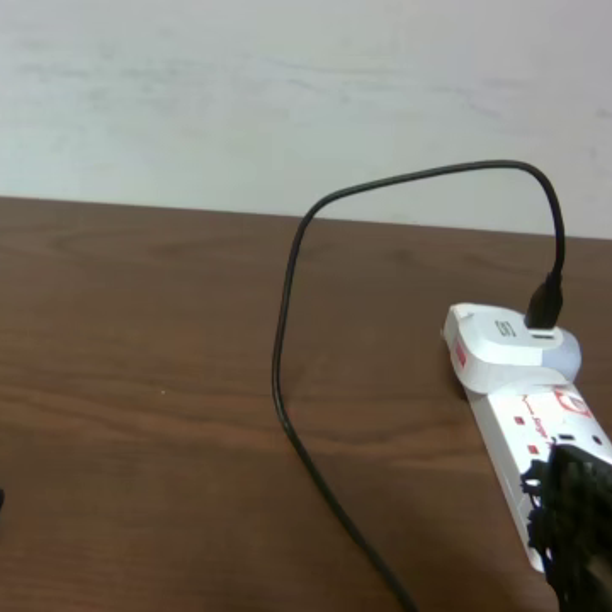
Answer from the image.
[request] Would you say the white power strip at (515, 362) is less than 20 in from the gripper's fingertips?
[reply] yep
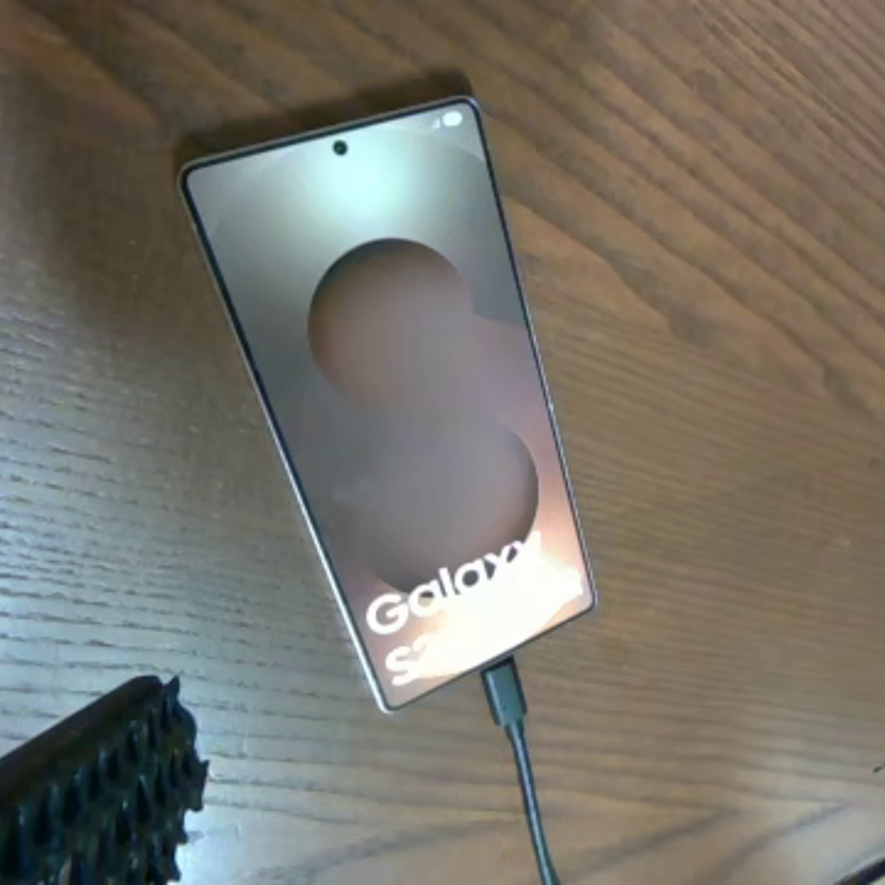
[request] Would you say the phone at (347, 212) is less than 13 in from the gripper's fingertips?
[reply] yep
